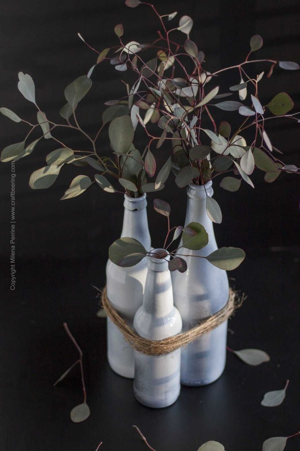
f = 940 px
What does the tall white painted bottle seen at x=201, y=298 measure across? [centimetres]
That'd be about 7.2cm.

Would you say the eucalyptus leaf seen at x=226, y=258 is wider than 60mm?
No

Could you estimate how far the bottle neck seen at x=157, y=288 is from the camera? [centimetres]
It's about 122.3cm away.

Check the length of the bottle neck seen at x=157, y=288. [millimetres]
88mm end to end.

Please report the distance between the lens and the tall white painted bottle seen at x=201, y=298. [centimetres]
129.0cm.

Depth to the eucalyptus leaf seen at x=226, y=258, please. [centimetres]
Estimated at 120.0cm.

